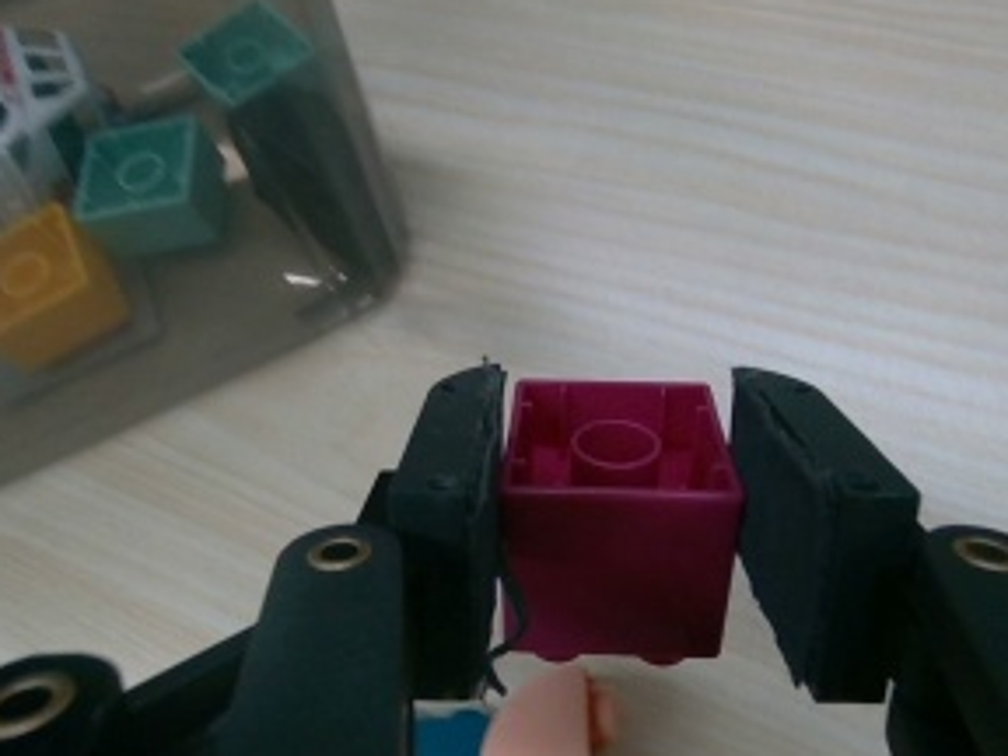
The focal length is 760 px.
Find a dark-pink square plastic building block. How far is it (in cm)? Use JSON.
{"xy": [617, 516], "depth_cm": 9.2}
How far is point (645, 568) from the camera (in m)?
0.095
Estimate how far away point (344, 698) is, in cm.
5.3
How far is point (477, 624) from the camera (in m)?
0.076
